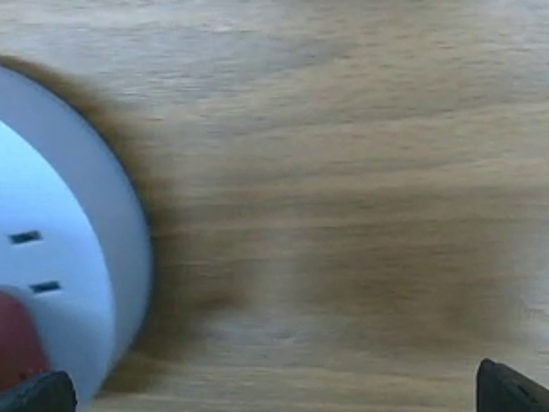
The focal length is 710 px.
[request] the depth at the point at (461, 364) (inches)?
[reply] The range from the camera to the point at (461, 364) is 7.3 inches.
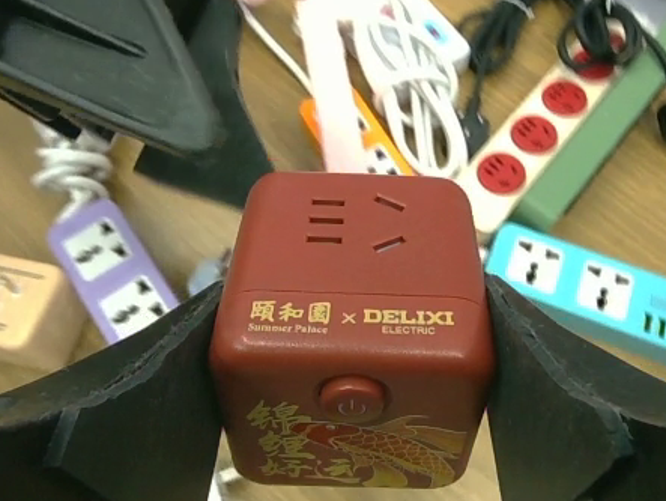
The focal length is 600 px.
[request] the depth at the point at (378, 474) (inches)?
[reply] The range from the camera to the point at (378, 474) is 5.5 inches.
